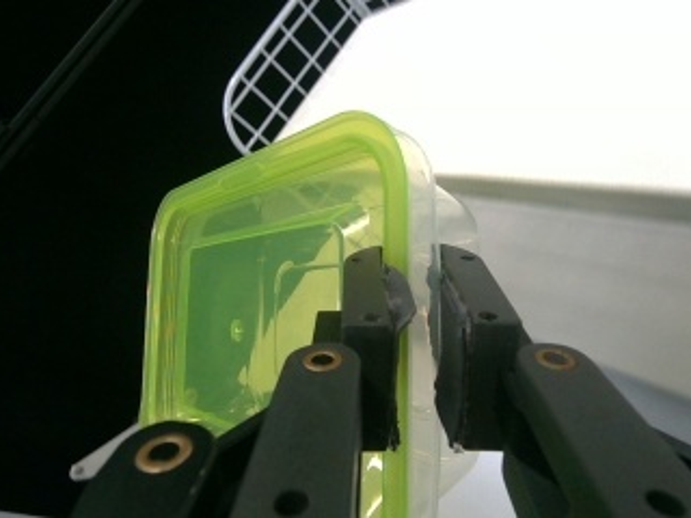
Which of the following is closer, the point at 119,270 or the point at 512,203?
the point at 512,203

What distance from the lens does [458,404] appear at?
0.253ft

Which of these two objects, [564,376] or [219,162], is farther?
[219,162]

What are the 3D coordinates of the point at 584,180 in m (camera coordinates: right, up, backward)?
(0.194, 0.064, -0.371)

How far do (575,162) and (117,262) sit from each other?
3.626 feet

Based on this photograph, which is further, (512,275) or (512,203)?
(512,203)

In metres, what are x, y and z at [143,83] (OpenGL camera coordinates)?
(-0.463, 0.405, -1.098)

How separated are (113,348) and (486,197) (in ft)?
3.631

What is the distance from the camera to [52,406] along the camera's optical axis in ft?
3.861

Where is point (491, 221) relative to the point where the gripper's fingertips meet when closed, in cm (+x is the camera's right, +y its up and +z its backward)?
(11.8, 4.1, -30.9)

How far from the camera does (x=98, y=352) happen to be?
1.206m

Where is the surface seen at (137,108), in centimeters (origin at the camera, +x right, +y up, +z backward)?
(-48.1, 34.8, -110.7)

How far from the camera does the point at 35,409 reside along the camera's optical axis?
1.157 m

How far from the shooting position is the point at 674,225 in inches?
11.82

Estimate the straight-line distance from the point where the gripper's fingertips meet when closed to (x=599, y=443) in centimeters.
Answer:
6.3

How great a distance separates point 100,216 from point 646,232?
1.143 m

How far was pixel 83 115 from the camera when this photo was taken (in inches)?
41.40

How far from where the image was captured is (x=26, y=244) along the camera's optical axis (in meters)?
1.065

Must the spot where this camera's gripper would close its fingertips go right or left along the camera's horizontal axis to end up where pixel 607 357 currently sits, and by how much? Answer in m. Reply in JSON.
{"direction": "right", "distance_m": 0.151}

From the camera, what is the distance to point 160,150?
116.4 centimetres

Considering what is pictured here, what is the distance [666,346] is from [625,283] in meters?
0.051

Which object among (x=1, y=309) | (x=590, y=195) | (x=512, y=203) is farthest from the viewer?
(x=1, y=309)

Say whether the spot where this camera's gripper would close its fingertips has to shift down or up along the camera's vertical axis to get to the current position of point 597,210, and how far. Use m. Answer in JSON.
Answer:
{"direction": "up", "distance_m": 0.044}

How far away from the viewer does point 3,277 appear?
105.5cm

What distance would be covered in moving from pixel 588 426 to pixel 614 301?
28.9 cm

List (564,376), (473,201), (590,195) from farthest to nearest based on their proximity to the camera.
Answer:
(473,201)
(590,195)
(564,376)

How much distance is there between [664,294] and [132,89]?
44.61 inches
